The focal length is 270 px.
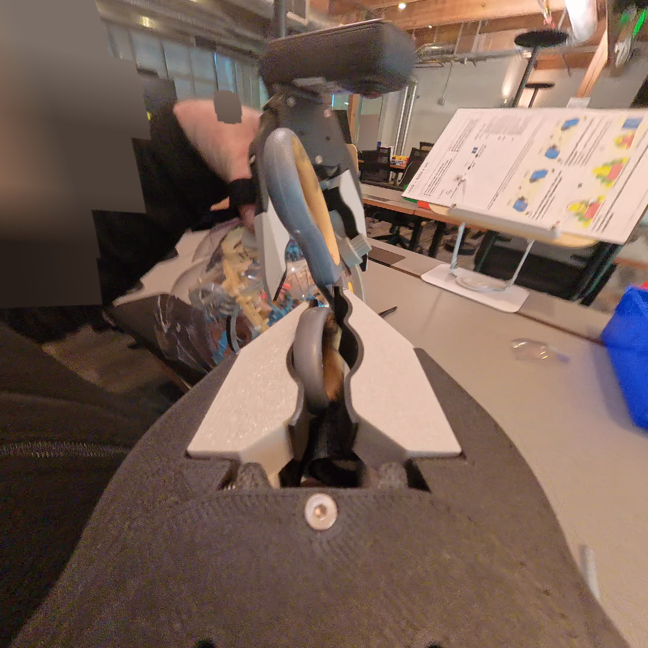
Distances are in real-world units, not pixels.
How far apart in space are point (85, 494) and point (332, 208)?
0.898 ft

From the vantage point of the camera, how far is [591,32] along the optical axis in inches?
158.38

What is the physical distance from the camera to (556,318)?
0.583 m

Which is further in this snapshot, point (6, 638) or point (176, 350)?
point (176, 350)

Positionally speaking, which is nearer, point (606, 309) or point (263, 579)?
point (263, 579)

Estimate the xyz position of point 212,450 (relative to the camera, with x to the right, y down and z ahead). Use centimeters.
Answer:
(-2.6, 2.9, 6.3)

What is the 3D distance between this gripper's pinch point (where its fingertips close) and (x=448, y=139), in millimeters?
773

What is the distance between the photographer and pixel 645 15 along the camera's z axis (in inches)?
165.57

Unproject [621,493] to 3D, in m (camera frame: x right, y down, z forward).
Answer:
(0.309, 0.177, 0.283)

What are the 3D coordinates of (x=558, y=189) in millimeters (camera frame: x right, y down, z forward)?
(466, -267, 541)

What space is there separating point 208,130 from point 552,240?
60.9cm

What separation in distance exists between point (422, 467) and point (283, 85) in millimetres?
259

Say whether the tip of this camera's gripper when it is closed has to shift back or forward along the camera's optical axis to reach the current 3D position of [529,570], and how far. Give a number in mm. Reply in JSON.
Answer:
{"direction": "back", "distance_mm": 110}

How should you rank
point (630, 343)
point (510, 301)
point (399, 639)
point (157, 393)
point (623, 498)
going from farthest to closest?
1. point (157, 393)
2. point (510, 301)
3. point (630, 343)
4. point (623, 498)
5. point (399, 639)

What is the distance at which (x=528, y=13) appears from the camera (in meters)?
4.359

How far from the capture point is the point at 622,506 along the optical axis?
27.3 cm

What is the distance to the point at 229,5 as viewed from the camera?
457.0cm

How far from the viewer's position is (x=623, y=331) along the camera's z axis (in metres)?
0.463

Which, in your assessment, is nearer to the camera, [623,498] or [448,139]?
[623,498]

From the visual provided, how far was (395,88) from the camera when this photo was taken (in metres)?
0.177

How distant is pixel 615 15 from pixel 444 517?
6.391 metres

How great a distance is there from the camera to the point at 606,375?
440mm

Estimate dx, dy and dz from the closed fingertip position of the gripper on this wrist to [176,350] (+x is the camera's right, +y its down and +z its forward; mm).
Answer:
(-156, 43, 134)

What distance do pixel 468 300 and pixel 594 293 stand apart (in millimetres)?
1675

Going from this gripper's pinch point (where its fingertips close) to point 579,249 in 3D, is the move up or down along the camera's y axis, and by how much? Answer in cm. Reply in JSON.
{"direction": "up", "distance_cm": 33.1}

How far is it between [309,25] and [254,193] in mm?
6753

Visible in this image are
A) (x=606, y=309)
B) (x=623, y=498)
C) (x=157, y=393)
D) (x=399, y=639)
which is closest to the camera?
(x=399, y=639)
